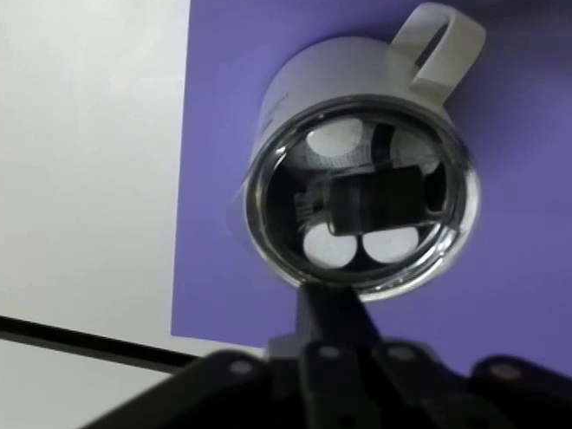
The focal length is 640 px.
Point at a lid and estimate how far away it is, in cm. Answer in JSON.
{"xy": [285, 191], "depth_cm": 24.0}
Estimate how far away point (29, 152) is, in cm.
35.0
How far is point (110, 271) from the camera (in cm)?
38.4
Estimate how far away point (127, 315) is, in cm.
39.9
